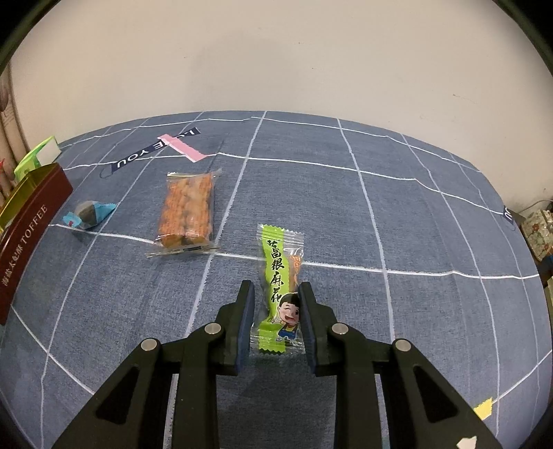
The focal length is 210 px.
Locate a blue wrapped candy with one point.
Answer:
(88,215)

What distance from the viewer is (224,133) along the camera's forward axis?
10.45 inches

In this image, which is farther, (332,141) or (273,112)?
(273,112)

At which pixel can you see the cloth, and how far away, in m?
[379, 207], 0.182 m

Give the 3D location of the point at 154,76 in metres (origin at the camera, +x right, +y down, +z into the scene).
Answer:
(-0.238, -0.310, 0.278)

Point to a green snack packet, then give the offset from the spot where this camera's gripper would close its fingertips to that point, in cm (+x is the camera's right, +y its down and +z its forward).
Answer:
(280, 277), offset (0.2, -1.3, -1.0)

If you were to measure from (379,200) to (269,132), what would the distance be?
17.4cm

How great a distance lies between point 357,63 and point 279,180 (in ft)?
0.865

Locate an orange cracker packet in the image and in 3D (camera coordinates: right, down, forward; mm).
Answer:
(187, 210), at (-65, -18, 147)

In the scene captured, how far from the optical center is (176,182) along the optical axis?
0.170 metres

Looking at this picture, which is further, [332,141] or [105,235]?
[332,141]

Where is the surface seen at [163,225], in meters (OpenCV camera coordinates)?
(-0.082, -0.007, 0.139)

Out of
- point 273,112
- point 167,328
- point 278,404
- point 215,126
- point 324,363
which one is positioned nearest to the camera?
point 324,363

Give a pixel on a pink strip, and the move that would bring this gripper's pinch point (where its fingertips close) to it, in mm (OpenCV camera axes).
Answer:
(181, 148), offset (-123, -149, 111)

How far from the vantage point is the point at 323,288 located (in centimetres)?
13.1

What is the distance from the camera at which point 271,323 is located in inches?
4.10

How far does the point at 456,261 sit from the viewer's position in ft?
0.472

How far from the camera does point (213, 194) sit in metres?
0.180

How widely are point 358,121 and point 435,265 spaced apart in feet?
0.947

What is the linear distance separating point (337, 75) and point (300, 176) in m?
0.225

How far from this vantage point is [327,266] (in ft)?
0.465

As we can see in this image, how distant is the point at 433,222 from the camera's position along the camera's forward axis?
173mm
